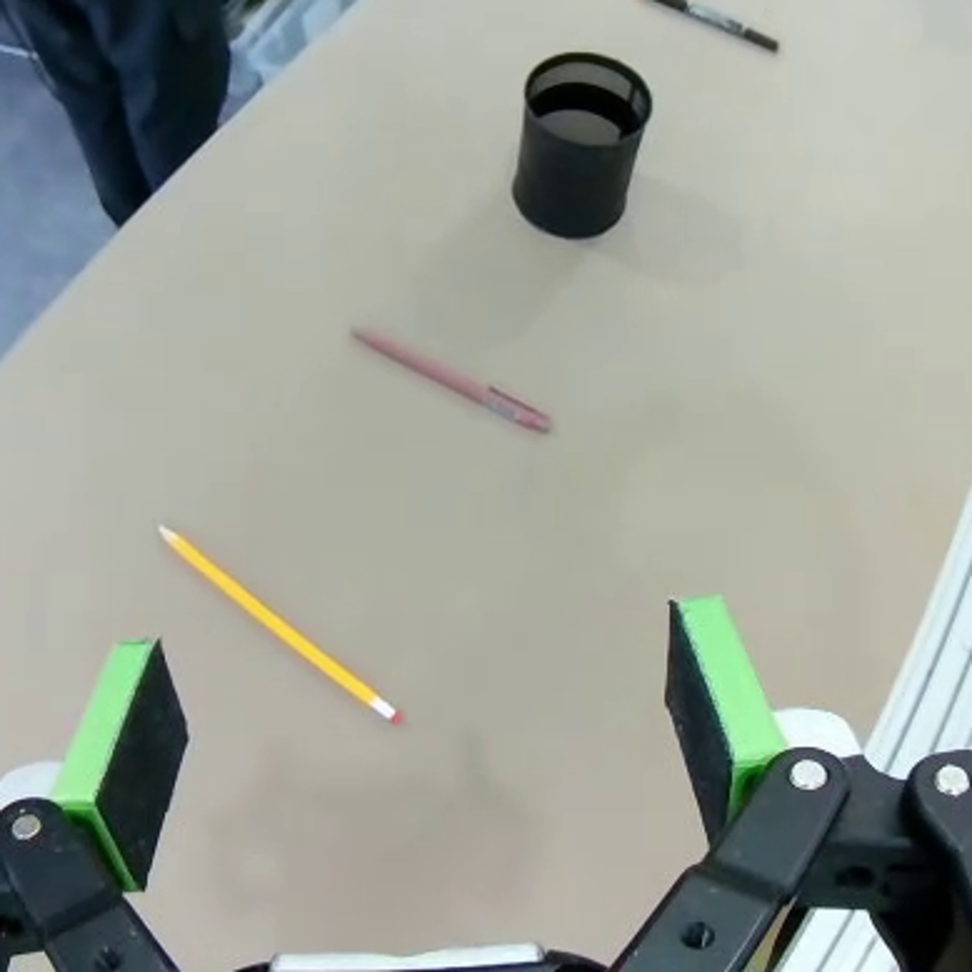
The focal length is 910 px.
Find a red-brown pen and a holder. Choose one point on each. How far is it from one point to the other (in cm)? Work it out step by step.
Red-brown pen: pixel (453, 381), depth: about 57.2 cm
Holder: pixel (580, 146), depth: about 53.4 cm
Offset in the image plane: about 16.2 cm
Depth offset = 57.2 - 53.4 = 3.8 cm
Distance = sqrt(offset in the image plane^2 + depth offset^2) = sqrt(16.2^2 + 3.8^2) = 16.6 cm
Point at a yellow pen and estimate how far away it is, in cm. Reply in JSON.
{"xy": [276, 625], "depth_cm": 50.4}
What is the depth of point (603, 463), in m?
0.549
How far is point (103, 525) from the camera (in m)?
0.538
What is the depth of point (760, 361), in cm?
57.6
